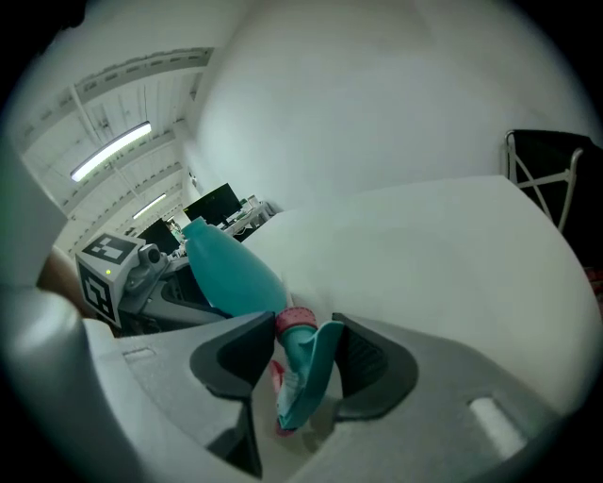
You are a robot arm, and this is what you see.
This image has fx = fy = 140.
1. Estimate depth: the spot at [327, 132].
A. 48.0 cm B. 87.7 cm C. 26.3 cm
B
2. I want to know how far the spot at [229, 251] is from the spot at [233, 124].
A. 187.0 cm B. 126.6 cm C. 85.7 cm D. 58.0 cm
A
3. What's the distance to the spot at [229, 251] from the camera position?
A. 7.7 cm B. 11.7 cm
B
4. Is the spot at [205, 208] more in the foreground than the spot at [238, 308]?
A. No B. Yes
A
